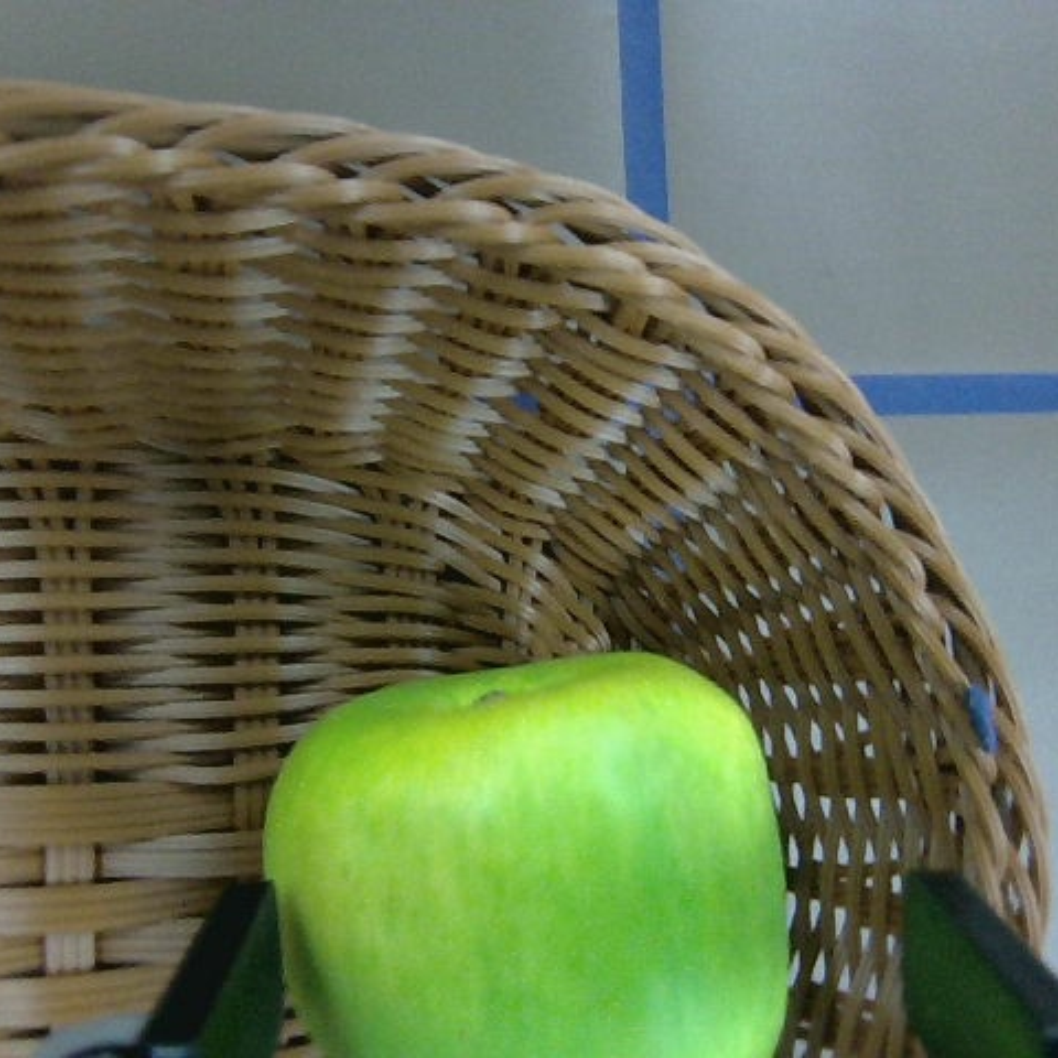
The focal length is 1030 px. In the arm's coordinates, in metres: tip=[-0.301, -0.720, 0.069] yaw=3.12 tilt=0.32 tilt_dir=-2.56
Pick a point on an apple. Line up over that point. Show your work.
Apple: at (527, 858)
Going straight down, the gripper lands at: (584, 898)
Error right in the picture ~ -0.011 m
Error up in the picture ~ 0.009 m
Picture right, in the arm's axes = (cos(yaw), sin(yaw)) = (cos(3.12), sin(3.12)) = (-1.000, 0.022)
Picture up, in the arm's axes = (-sin(yaw), cos(yaw)) = (-0.022, -1.000)
Move = error right * picture right + error up * picture up = -0.011 * (-1.000, 0.022) + 0.009 * (-0.022, -1.000) = (0.011, -0.009) m
New position = tip + move = (-0.301, -0.720) + (0.011, -0.009) = (-0.290, -0.729) m
Distance to move = sqrt(0.011**2 + (-0.009)**2) = 0.014 m
Lined up before the move (within 0.02 m)? 0.014 < 0.02, so yes
